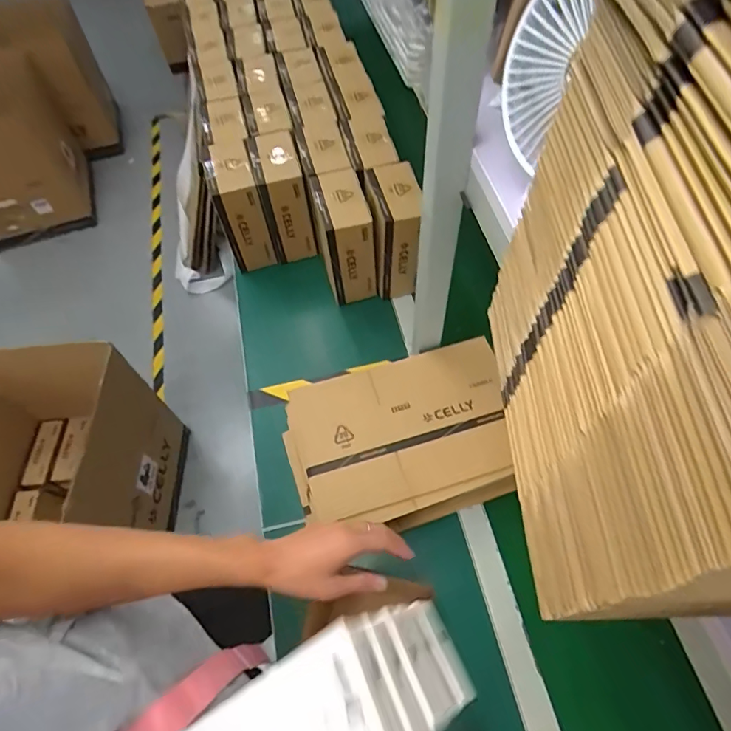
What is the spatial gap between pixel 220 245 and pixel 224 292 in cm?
20.5

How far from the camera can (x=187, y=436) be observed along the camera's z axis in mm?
1687

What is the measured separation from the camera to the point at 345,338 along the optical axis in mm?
1316

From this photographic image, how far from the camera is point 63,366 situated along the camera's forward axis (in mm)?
1368

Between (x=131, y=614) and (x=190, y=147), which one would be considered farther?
(x=190, y=147)

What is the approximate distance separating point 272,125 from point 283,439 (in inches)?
24.86

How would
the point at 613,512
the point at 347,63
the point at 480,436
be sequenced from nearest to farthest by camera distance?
the point at 613,512 < the point at 480,436 < the point at 347,63

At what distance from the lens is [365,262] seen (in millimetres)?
891

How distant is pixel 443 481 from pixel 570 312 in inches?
19.73

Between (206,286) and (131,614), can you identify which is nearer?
(131,614)

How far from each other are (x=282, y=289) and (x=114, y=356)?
0.500 metres

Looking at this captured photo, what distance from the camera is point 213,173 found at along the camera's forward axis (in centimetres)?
92.1

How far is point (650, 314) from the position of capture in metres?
0.168

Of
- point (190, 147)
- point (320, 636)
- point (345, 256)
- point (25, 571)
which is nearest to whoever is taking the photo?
point (320, 636)

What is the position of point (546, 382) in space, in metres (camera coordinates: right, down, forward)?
(0.100, 0.010, 0.269)

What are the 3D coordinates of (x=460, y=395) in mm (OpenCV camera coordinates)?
(148, 47, 759)

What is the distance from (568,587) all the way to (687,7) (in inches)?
9.14

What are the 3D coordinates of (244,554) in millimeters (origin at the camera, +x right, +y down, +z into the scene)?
(-116, 181, 466)

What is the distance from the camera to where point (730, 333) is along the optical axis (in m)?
0.134

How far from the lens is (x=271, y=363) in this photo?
4.524 feet

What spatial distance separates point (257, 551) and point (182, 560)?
69 mm

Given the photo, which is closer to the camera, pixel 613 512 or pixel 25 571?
pixel 613 512

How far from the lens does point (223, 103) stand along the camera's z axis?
1.109 metres
